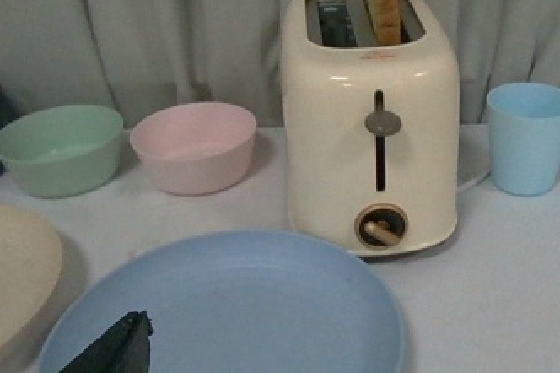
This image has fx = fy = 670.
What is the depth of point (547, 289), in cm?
49.7
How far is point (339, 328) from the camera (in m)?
0.46
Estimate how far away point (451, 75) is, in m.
0.47
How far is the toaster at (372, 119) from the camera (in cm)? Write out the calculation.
Actual size: about 12.5 cm
Opposite edges: (285, 125), (458, 115)
Size in pixels = sqrt((458 - 285)^2 + (125 - 115)^2) = 173 px
Depth = focal length * actual size / size in pixels = 670 * 12.5 / 173 = 48.4 cm
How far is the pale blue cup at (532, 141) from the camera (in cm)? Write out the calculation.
Actual size: about 10.2 cm
Opposite edges: (532, 83), (532, 194)
Size in pixels = 194 - 83 = 111 px
Depth = focal length * actual size / size in pixels = 670 * 10.2 / 111 = 61.6 cm
